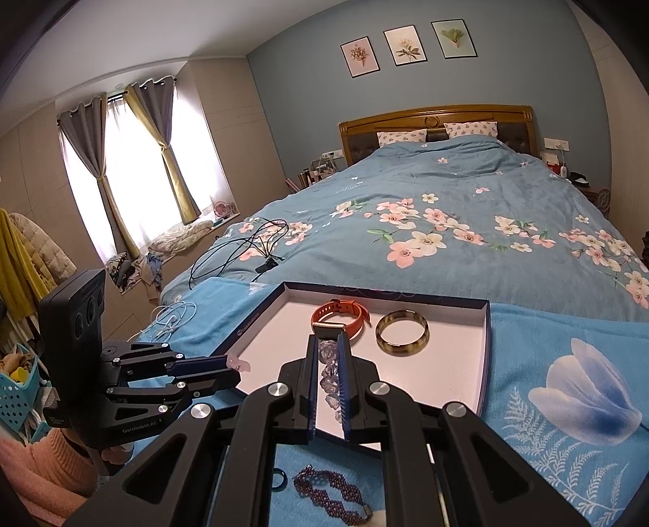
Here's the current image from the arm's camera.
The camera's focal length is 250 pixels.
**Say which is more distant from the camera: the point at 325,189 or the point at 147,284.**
point at 147,284

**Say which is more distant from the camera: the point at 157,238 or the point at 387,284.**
point at 157,238

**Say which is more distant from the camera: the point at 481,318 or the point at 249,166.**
point at 249,166

